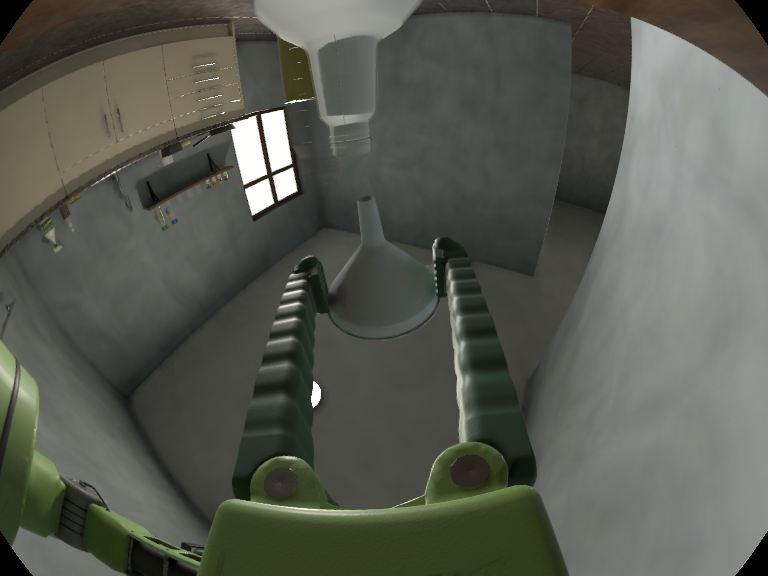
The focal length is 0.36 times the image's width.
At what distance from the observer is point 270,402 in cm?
8.4

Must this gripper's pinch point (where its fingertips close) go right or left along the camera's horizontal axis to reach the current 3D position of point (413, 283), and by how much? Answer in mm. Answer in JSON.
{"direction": "right", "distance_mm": 26}

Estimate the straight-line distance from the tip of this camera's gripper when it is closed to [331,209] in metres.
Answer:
3.694

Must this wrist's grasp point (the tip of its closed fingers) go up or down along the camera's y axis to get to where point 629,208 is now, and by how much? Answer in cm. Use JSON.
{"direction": "up", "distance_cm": 28.6}

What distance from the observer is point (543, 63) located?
1.485m

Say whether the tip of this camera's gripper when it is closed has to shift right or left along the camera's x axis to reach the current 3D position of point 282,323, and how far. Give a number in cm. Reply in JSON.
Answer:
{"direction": "left", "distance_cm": 4.9}

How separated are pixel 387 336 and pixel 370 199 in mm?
99

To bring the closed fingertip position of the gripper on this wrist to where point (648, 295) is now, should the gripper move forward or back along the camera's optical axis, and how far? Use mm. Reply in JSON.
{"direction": "forward", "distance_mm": 282}

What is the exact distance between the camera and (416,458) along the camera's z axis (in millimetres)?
1483

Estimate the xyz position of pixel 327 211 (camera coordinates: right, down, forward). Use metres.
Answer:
(-0.806, -1.091, 3.746)

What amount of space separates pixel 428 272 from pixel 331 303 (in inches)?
3.30

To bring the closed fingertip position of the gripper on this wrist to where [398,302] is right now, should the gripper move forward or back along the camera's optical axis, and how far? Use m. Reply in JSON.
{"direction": "back", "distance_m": 0.039}

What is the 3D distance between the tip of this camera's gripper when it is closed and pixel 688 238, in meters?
0.728

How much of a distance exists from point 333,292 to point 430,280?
3.10 inches

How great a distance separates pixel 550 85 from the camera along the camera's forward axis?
158.4 centimetres

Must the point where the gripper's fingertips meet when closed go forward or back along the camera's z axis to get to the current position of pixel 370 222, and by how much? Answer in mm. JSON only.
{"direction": "back", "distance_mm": 48}

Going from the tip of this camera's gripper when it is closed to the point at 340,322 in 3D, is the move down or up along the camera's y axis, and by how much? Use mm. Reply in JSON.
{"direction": "down", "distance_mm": 42}

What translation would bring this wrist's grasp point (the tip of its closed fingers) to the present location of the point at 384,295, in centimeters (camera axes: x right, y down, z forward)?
(0.5, 2.1, -4.0)

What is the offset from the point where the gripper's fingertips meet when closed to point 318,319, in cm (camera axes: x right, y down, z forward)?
(-60.6, 30.9, 225.9)

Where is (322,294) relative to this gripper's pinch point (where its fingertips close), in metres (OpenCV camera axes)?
(-0.042, 0.020, -0.031)
